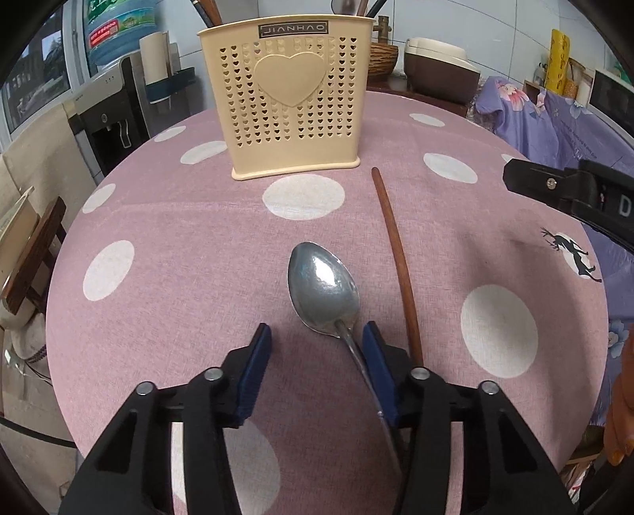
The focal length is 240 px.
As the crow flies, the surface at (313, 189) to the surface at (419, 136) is 21.7 cm.
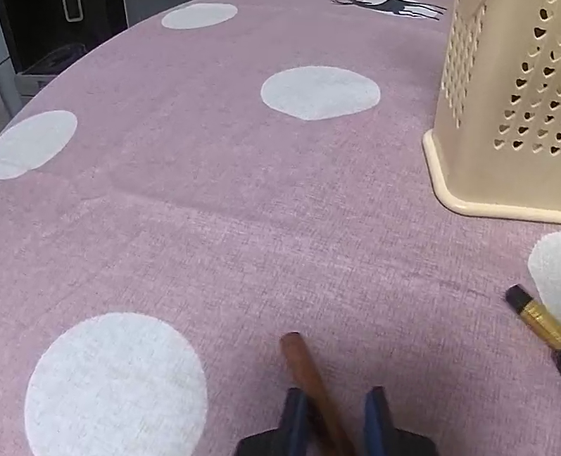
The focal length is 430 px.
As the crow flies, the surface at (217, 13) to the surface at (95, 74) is 13.5 cm.
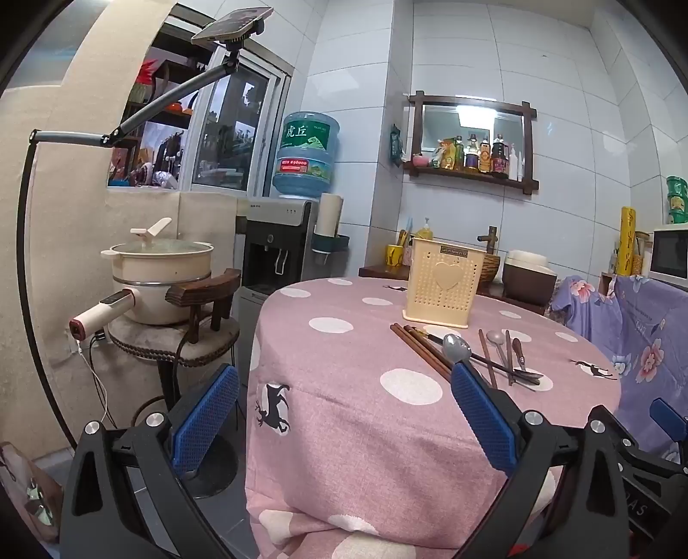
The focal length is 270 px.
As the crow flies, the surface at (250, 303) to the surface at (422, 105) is 147.5 cm.
